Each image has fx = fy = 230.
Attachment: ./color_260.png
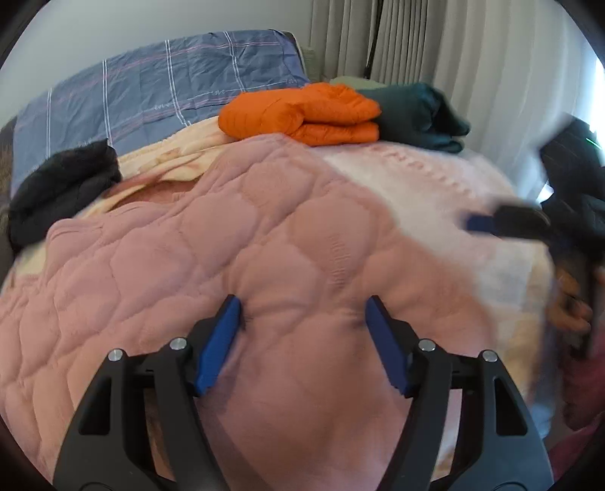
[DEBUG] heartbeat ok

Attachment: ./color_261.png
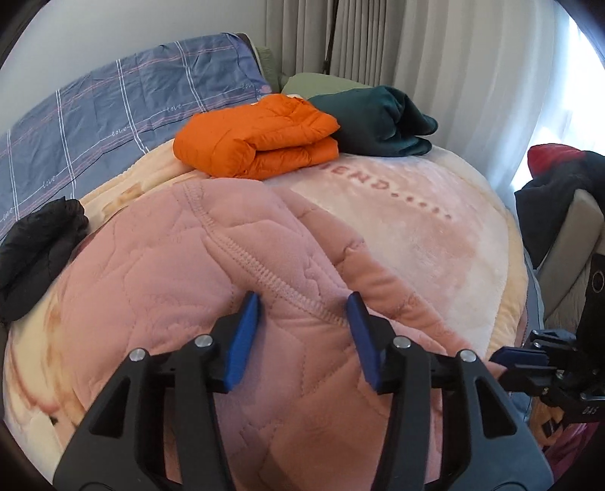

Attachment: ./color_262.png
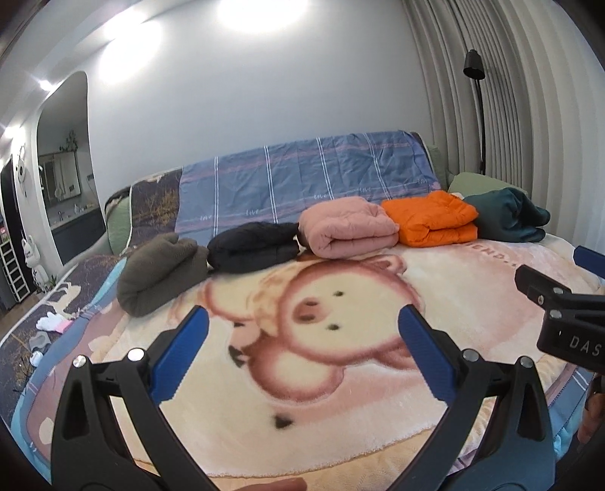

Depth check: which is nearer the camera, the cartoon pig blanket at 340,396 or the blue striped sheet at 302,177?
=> The cartoon pig blanket
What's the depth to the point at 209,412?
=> Roughly 201 mm
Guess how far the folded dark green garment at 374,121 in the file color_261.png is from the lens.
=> Roughly 355 mm
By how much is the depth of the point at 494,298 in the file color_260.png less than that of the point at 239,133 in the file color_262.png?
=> 1121 mm
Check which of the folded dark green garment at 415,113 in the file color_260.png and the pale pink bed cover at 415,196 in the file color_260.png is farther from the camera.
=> The folded dark green garment
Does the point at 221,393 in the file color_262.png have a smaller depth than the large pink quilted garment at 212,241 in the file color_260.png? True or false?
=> False
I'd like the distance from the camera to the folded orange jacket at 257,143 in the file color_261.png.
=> Roughly 295 mm
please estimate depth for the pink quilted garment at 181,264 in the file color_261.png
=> Roughly 117 mm
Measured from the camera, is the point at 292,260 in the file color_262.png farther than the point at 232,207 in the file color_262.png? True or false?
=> False
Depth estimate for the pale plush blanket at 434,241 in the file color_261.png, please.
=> Roughly 257 mm
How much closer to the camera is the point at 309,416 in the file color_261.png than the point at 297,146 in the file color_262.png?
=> 1158 mm
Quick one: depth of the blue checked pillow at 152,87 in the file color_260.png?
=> Roughly 641 mm
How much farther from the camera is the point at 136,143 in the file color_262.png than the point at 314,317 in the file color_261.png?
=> 1095 mm
